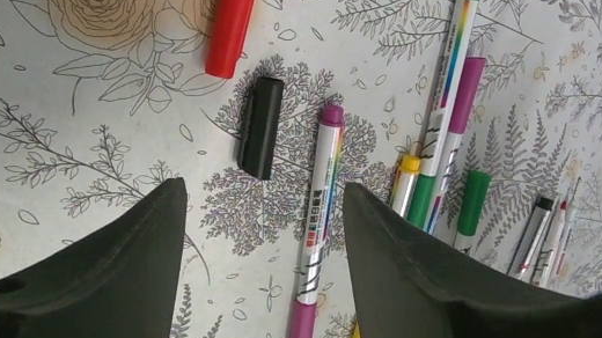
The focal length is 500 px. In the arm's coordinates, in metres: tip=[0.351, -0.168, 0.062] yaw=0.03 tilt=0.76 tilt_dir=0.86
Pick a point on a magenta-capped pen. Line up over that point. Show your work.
Magenta-capped pen: pixel (316, 228)
Spot straight below the gripper: (191, 137)
Gap right in the image ≈ 0.055 m
Gap up in the image ≈ -0.054 m
Image right, in the arm's axes = (cos(yaw), sin(yaw)) = (cos(0.03), sin(0.03)) = (1.000, 0.030)
Image up, in the arm's axes = (-sin(yaw), cos(yaw)) = (-0.030, 1.000)
Move = gap right × image right + gap up × image up = 0.055 × (1.000, 0.030) + (-0.054) × (-0.030, 1.000) = (0.057, -0.052) m
Goal = tip + move = (0.351, -0.168) + (0.057, -0.052) = (0.408, -0.220) m
Length of the move = √(0.057² + (-0.052)²) = 0.077 m
Lined up before the move (within 0.02 m)? 0.077 ≥ 0.02, so no
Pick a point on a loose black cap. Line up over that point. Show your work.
Loose black cap: pixel (261, 125)
Spot straight below the gripper: (191, 137)
Gap right in the image ≈ 0.026 m
Gap up in the image ≈ 0.002 m
Image right, in the arm's axes = (cos(yaw), sin(yaw)) = (cos(0.03), sin(0.03)) = (1.000, 0.030)
Image up, in the arm's axes = (-sin(yaw), cos(yaw)) = (-0.030, 1.000)
Move = gap right × image right + gap up × image up = 0.026 × (1.000, 0.030) + 0.002 × (-0.030, 1.000) = (0.026, 0.003) m
Goal = tip + move = (0.351, -0.168) + (0.026, 0.003) = (0.377, -0.165) m
Length of the move = √(0.026² + 0.003²) = 0.026 m
Lined up before the move (within 0.02 m)? 0.026 ≥ 0.02, so no
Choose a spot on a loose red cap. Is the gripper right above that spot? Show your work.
Loose red cap: pixel (229, 16)
Spot straight below the gripper: (191, 137)
Gap right in the image ≈ 0.013 m
Gap up in the image ≈ 0.046 m
Image right, in the arm's axes = (cos(yaw), sin(yaw)) = (cos(0.03), sin(0.03)) = (1.000, 0.030)
Image up, in the arm's axes = (-sin(yaw), cos(yaw)) = (-0.030, 1.000)
Move = gap right × image right + gap up × image up = 0.013 × (1.000, 0.030) + 0.046 × (-0.030, 1.000) = (0.012, 0.046) m
Goal = tip + move = (0.351, -0.168) + (0.012, 0.046) = (0.363, -0.122) m
Length of the move = √(0.012² + 0.046²) = 0.048 m
Lined up (within 0.02 m)? 0.048 ≥ 0.02, so no
